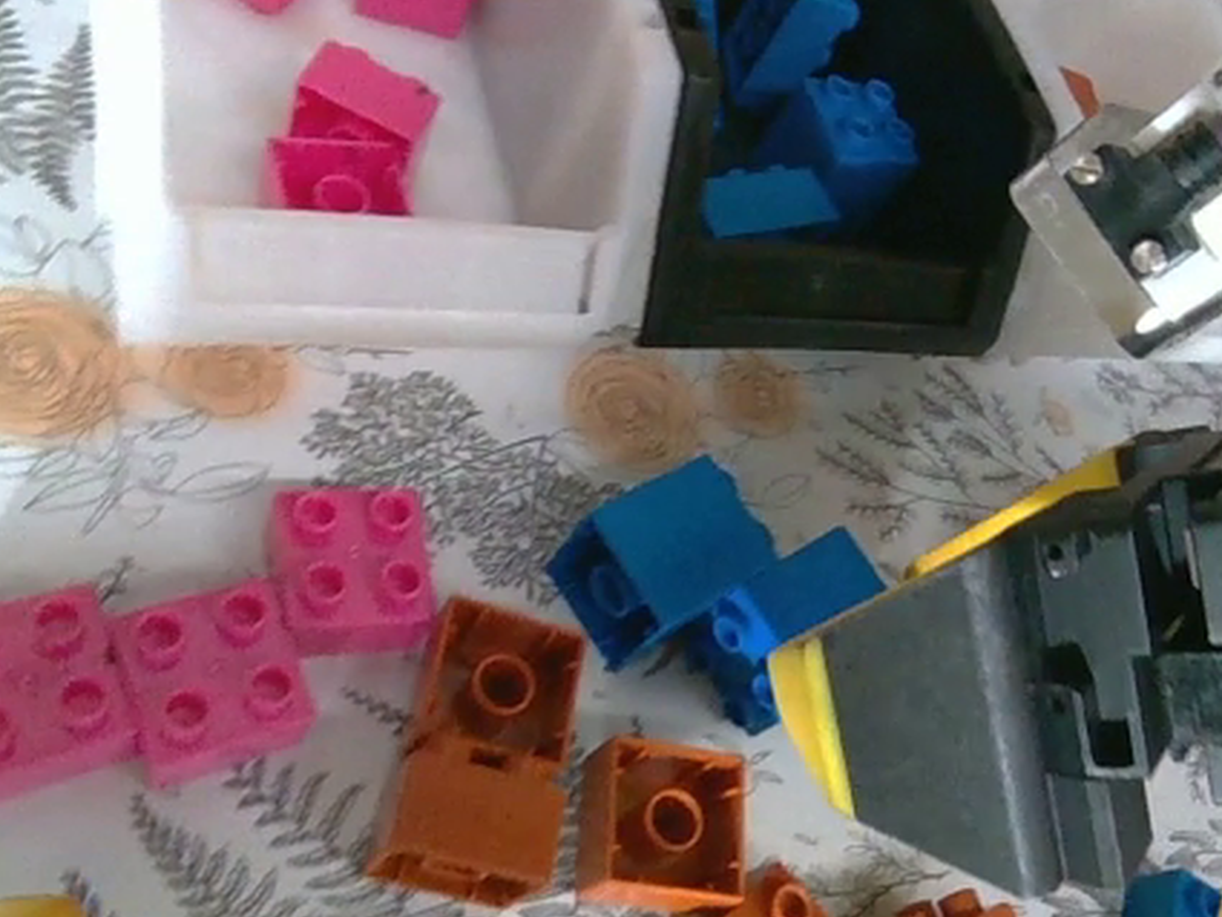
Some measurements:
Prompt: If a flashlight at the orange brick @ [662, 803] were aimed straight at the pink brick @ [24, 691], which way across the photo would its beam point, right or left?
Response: left

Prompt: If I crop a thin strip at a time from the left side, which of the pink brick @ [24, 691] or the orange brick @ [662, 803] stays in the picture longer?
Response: the orange brick

